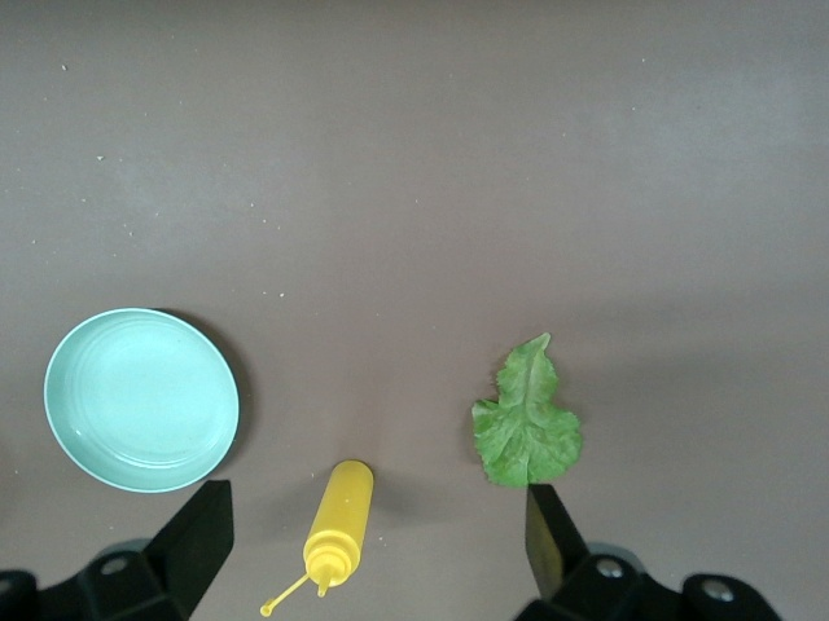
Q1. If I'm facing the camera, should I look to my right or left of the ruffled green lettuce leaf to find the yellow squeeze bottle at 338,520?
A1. right

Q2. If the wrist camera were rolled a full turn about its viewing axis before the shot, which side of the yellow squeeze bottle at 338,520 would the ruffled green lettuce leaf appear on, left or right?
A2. right

